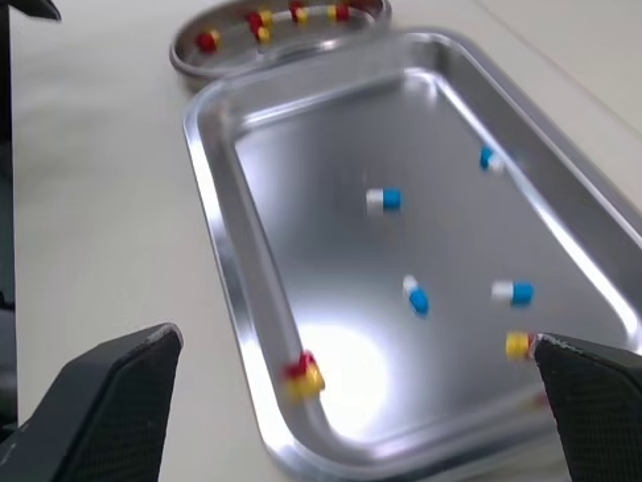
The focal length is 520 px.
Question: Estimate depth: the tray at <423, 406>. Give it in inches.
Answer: Roughly 9.5 inches

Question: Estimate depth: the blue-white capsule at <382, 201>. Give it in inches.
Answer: Roughly 12.4 inches

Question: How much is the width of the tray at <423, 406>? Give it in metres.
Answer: Roughly 0.211 metres

